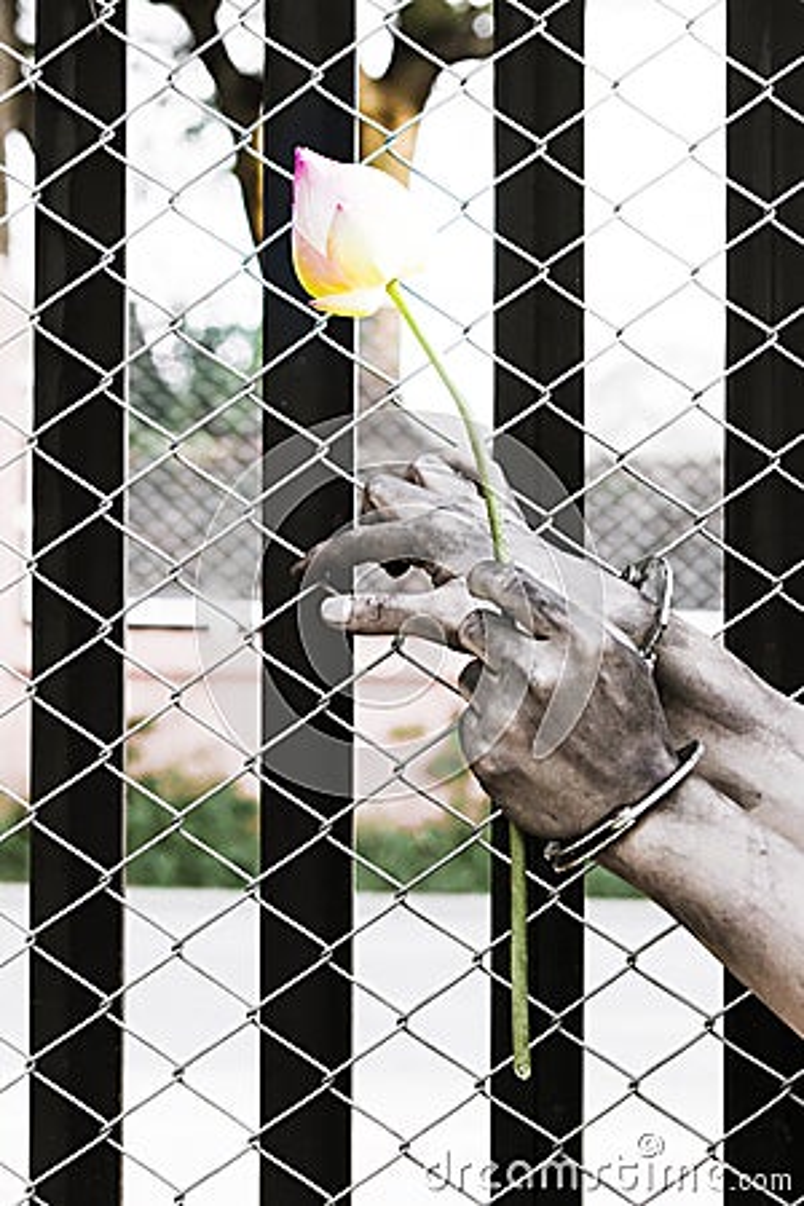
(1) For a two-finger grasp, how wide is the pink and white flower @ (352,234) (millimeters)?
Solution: I'd estimate 50 millimeters.
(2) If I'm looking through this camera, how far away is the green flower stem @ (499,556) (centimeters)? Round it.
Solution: I'd estimate 119 centimeters.
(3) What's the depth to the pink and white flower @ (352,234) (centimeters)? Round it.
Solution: 116 centimeters, roughly.
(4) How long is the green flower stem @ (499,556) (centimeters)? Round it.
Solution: I make the green flower stem @ (499,556) about 31 centimeters.
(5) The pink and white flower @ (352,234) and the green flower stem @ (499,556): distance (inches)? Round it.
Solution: Approximately 5 inches.
